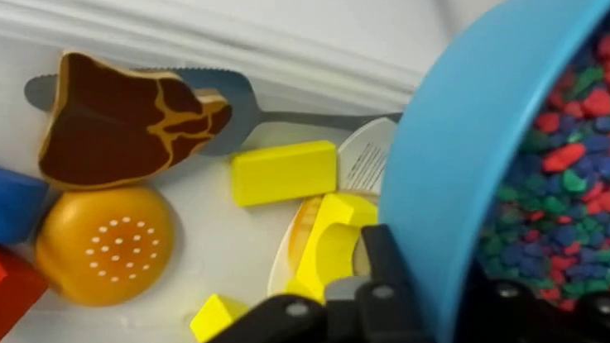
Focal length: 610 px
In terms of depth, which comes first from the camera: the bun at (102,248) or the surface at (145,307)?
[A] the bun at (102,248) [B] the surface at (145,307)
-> A
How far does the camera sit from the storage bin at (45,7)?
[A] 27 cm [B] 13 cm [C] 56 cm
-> A
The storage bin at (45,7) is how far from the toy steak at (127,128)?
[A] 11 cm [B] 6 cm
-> B
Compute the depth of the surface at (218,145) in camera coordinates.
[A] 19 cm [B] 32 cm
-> B
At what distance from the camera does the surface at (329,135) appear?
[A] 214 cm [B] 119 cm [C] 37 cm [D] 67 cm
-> C
